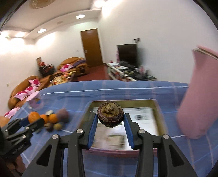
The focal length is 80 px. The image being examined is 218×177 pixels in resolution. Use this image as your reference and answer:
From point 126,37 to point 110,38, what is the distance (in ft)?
3.82

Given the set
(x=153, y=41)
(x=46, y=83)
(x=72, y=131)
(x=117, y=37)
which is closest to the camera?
(x=72, y=131)

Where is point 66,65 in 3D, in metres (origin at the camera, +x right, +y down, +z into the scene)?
(-1.848, -1.232, 3.108)

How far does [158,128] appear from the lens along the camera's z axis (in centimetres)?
17.3

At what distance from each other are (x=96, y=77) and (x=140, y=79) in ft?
6.62

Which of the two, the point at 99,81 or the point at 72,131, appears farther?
the point at 99,81

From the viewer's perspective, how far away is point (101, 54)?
4.12m

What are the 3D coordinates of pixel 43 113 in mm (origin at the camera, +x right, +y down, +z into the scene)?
(-314, 95, 299)

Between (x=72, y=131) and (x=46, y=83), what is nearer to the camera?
(x=72, y=131)

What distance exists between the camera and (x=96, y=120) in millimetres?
110

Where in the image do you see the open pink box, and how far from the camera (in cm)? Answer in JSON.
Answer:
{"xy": [141, 118], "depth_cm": 22.3}

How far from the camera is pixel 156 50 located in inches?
39.03

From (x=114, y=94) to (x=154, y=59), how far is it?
3.892 feet

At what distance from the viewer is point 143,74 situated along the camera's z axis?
1.22m

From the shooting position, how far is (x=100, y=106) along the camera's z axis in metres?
0.12

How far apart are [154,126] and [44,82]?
347.7cm

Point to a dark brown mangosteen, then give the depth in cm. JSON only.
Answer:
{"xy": [110, 113], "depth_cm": 10.8}

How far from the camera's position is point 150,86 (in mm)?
265

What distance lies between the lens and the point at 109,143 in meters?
0.18
